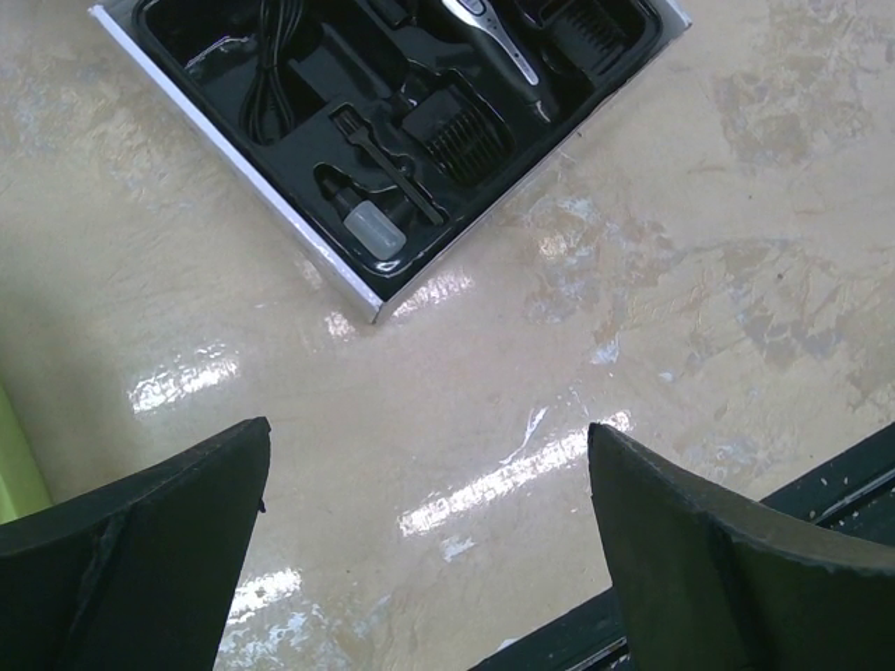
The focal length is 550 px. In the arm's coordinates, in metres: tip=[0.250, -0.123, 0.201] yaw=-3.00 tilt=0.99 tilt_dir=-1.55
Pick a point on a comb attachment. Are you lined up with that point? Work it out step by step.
Comb attachment: at (455, 141)
Where the gripper would land if lowered straight down: (380, 422)
Offset right in the image ≈ 0.035 m
Offset up in the image ≈ 0.159 m
Image right, in the arm's axes = (cos(yaw), sin(yaw)) = (cos(-3.00), sin(-3.00)) = (-0.990, -0.141)
Image up, in the arm's axes = (-sin(yaw), cos(yaw)) = (0.141, -0.990)
Move = offset right × image right + offset up × image up = 0.035 × (-0.990, -0.141) + 0.159 × (0.141, -0.990) = (-0.012, -0.162) m
Target = tip + move = (0.250, -0.123) + (-0.012, -0.162) = (0.238, -0.285) m
Length of the move = √((-0.012)² + (-0.162)²) = 0.162 m
Lined up (within 0.02 m)? 0.162 ≥ 0.02, so no
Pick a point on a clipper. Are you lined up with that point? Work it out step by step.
Clipper: at (492, 41)
Where the gripper would land if lowered straight down: (380, 422)
Offset right in the image ≈ 0.057 m
Offset up in the image ≈ 0.225 m
Image right, in the arm's axes = (cos(yaw), sin(yaw)) = (cos(-3.00), sin(-3.00)) = (-0.990, -0.141)
Image up, in the arm's axes = (-sin(yaw), cos(yaw)) = (0.141, -0.990)
Move = offset right × image right + offset up × image up = 0.057 × (-0.990, -0.141) + 0.225 × (0.141, -0.990) = (-0.025, -0.231) m
Target = tip + move = (0.250, -0.123) + (-0.025, -0.231) = (0.225, -0.354) m
Length of the move = √((-0.025)² + (-0.231)²) = 0.232 m
Lined up (within 0.02 m)? 0.232 ≥ 0.02, so no
